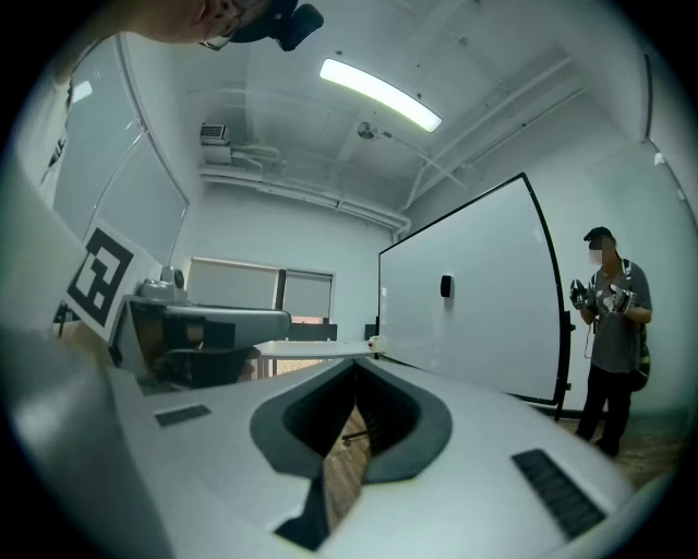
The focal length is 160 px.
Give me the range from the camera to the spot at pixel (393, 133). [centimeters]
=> It's 171.2 cm away.
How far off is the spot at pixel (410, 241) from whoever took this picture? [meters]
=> Somewhere near 1.030 m.
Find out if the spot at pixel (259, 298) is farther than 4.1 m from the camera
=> No.
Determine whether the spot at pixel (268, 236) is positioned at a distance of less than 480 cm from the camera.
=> Yes.
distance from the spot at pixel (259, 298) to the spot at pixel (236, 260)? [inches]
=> Straight line: 22.0 in.
